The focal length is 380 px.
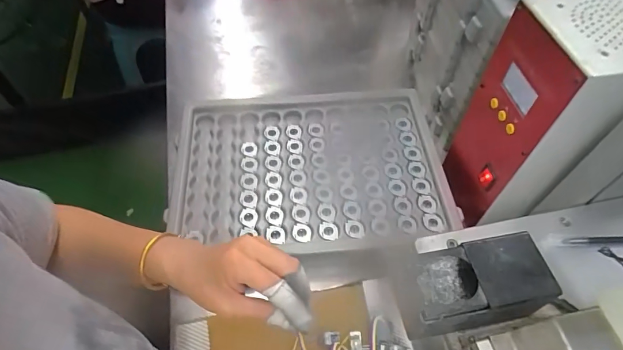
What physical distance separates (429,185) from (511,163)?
0.464 feet

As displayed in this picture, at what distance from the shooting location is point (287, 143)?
60.0cm

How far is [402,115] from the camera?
0.647 meters

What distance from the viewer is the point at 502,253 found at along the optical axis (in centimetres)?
30.8

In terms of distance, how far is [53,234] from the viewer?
36.9 cm

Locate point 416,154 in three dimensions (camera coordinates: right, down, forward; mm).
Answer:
(163, -32, 595)

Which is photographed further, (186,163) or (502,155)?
(186,163)

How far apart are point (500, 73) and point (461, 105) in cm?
13.7

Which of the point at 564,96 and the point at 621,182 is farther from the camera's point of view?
the point at 621,182

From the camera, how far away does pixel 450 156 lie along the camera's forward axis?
612 millimetres

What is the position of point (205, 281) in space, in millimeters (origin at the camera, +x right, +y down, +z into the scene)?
(-84, 85, 303)

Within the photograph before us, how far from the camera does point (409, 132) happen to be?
2.032 feet

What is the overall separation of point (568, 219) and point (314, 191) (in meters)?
0.308

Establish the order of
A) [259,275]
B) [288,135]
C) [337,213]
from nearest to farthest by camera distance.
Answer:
[259,275]
[337,213]
[288,135]

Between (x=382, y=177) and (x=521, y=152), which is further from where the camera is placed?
(x=382, y=177)

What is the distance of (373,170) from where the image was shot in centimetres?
57.6

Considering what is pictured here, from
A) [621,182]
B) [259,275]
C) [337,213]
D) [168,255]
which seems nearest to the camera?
[259,275]

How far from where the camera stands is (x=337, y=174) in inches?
22.54

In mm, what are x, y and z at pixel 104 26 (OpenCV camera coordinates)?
(-787, -564, 1450)

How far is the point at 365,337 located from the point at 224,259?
8.78 inches

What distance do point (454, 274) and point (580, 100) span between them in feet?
0.624

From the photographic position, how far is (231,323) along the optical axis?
1.494 feet

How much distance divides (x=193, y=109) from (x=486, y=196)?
1.522 feet
